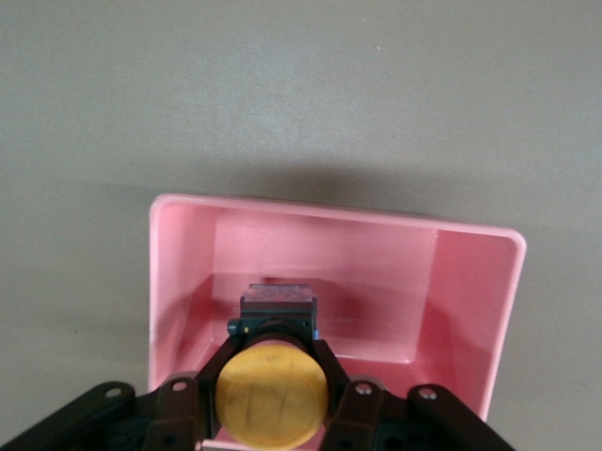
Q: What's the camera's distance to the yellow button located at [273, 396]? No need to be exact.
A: Roughly 122 millimeters
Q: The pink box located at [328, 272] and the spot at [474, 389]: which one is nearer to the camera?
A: The spot at [474, 389]
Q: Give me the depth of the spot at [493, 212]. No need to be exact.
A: Roughly 209 millimeters
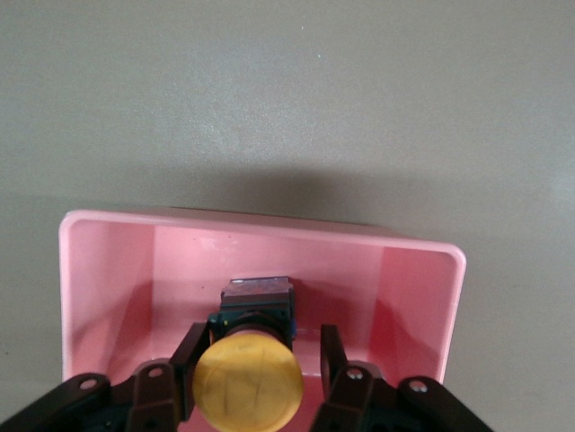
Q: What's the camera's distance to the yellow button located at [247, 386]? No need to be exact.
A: Roughly 120 millimeters
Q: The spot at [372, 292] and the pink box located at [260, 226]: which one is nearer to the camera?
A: The pink box located at [260, 226]
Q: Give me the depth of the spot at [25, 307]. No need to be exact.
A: Roughly 197 millimeters
